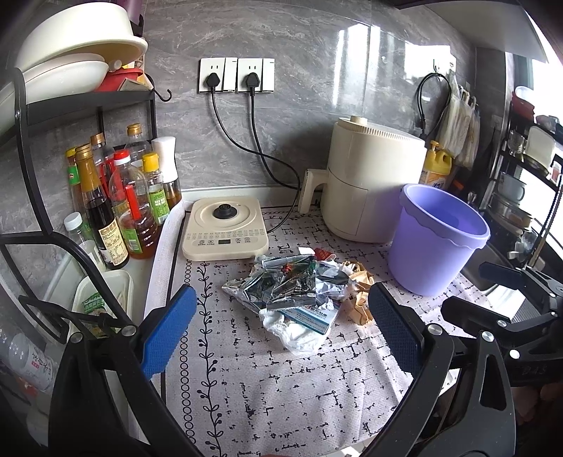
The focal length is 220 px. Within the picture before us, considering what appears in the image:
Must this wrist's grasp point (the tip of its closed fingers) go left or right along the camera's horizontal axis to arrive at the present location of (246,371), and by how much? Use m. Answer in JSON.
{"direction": "left", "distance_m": 0.044}

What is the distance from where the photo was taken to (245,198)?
1.849ft

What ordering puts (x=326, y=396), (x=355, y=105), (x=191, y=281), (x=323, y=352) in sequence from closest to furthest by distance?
(x=326, y=396) < (x=323, y=352) < (x=191, y=281) < (x=355, y=105)

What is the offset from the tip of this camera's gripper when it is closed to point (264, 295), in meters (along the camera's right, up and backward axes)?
(-0.023, -0.068, -0.175)

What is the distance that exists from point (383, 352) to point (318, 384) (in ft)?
0.361

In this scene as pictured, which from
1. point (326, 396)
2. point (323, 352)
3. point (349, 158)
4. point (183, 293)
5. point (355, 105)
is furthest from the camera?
point (355, 105)

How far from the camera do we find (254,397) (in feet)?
0.663

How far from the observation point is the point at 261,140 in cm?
52.0

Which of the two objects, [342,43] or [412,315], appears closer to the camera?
[412,315]

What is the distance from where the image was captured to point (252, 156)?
1.768 feet

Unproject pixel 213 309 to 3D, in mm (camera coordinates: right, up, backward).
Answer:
(-105, -133, -311)

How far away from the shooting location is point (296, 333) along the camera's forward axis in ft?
0.895

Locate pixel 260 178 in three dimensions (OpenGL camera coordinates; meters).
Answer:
(-0.054, 0.128, -0.578)

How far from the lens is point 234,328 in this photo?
288 mm

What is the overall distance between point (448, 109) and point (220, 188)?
81.3cm

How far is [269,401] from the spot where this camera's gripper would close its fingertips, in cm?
19.3

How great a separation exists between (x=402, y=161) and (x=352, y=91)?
0.896 feet

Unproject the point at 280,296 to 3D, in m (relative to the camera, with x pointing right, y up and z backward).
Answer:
(0.000, -0.093, -0.273)

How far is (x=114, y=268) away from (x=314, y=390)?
1.374 ft

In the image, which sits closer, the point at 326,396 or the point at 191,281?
the point at 326,396

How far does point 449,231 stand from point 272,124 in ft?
1.490

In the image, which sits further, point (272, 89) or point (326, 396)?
point (272, 89)

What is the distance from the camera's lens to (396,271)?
0.372 meters

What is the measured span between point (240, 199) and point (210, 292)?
0.284 metres

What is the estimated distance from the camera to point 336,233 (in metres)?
0.486

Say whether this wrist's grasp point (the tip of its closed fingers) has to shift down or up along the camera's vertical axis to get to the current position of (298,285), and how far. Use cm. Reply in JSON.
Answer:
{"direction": "down", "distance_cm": 4.4}

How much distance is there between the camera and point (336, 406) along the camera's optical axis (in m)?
0.193
